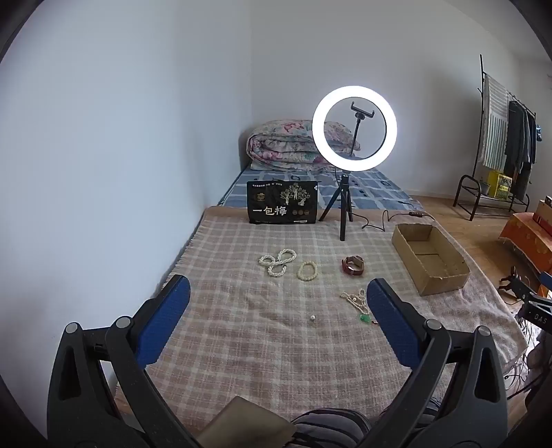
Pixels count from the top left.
Is it left or right that the cardboard box seen at (x=435, y=266) needs to move in order to be horizontally centred in the image?
left

Judging by the photo, is the black bag seen at (x=273, y=201) more to the left or more to the right than the cardboard box seen at (x=435, y=266)?
left

Does the black bag seen at (x=273, y=201) have a width larger than 10 in? Answer yes or no.
No

